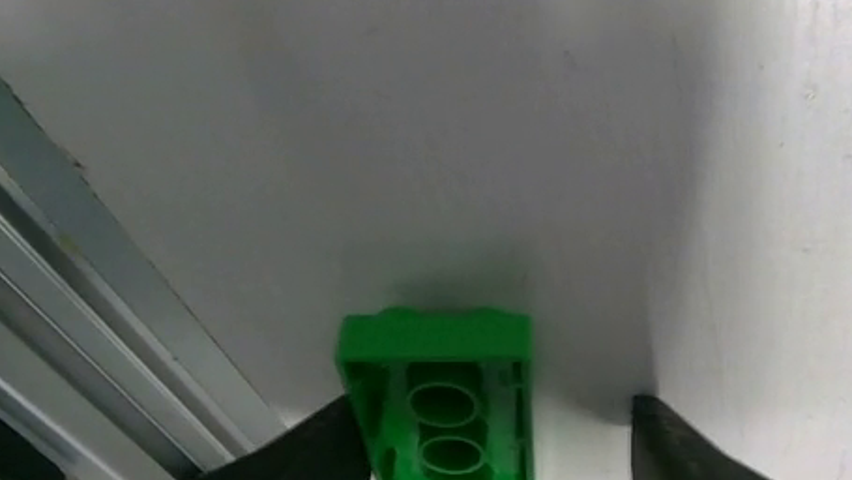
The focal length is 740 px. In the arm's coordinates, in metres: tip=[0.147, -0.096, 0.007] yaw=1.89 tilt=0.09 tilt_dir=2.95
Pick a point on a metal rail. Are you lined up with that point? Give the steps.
Metal rail: at (53, 284)
Where the gripper would land: (498, 410)
Error right in the picture ≈ -0.084 m
Error up in the picture ≈ 0.026 m
Picture right, in the arm's axes = (cos(yaw), sin(yaw)) = (cos(1.89), sin(1.89)) = (-0.314, 0.949)
Picture up, in the arm's axes = (-sin(yaw), cos(yaw)) = (-0.949, -0.314)
Move = error right × picture right + error up × picture up = -0.084 × (-0.314, 0.949) + 0.026 × (-0.949, -0.314) = (0.002, -0.088) m
Goal = tip + move = (0.147, -0.096) + (0.002, -0.088) = (0.149, -0.184) m
Distance to move = √(0.002² + (-0.088)²) = 0.088 m
Lined up (within 0.02 m)? 0.088 ≥ 0.02, so no
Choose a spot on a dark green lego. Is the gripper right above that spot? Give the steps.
Dark green lego: at (442, 424)
Where the gripper would land: (498, 410)
Error right in the picture ≈ -0.010 m
Error up in the picture ≈ 0.014 m
Picture right, in the arm's axes = (cos(yaw), sin(yaw)) = (cos(1.89), sin(1.89)) = (-0.314, 0.949)
Picture up, in the arm's axes = (-sin(yaw), cos(yaw)) = (-0.949, -0.314)
Move = error right × picture right + error up × picture up = -0.010 × (-0.314, 0.949) + 0.014 × (-0.949, -0.314) = (-0.010, -0.014) m
Goal = tip + move = (0.147, -0.096) + (-0.010, -0.014) = (0.137, -0.110) m
Distance to move = √((-0.010)² + (-0.014)²) = 0.017 m
Lined up (within 0.02 m)? 0.017 < 0.02, so yes
